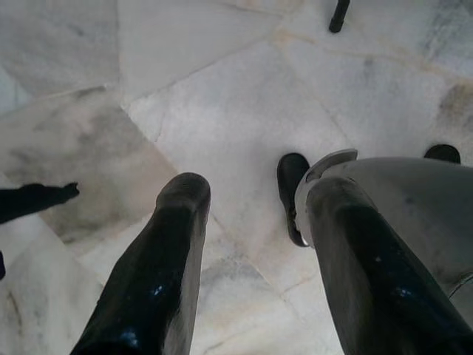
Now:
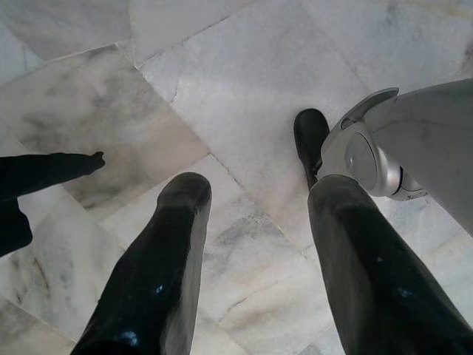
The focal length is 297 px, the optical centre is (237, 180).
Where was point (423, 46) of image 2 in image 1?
[400, 98]
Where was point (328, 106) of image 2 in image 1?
[309, 151]
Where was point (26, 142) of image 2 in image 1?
[11, 175]
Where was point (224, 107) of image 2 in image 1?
[206, 149]
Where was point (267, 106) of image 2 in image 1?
[248, 150]
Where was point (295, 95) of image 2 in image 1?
[276, 140]
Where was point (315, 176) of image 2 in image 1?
[294, 220]
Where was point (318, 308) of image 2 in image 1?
[297, 354]
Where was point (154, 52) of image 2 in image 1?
[141, 94]
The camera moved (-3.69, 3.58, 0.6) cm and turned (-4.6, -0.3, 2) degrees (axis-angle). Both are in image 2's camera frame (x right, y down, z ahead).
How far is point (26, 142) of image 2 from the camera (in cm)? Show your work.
Match in image 1: (11, 175)
Lens distortion: small
Without the rotation = (11, 175) rotated by (4.6, 0.3, -2) degrees = (12, 159)
Parallax in y = 159 − 142 = 17 px
Pixels from centre = 159 − 180 = -21 px
Depth = (focal length × move down − pixels from centre × move ahead) ÷ parallax = (297 × 3.58 − (-21) × 0.6) ÷ 17 = (1063.26 − (-12.6)) ÷ 17 = 1075.86 ÷ 17 = 63.3 cm
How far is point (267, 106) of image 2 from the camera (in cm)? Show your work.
Match in image 1: (248, 150)
Lens distortion: small
Without the rotation = (248, 150) rotated by (4.6, 0.3, -2) degrees = (248, 125)
Parallax in x = 248 − 267 = -19 px
Pixels from centre = 248 − 237 = 11 px
Depth = (focal length × move right − pixels from centre × move ahead) ÷ parallax = (297 × (-3.69) − 11 × 0.6) ÷ (-19) = (-1095.93 − 6.6) ÷ (-19) = -1102.53 ÷ (-19) = 58.0 cm
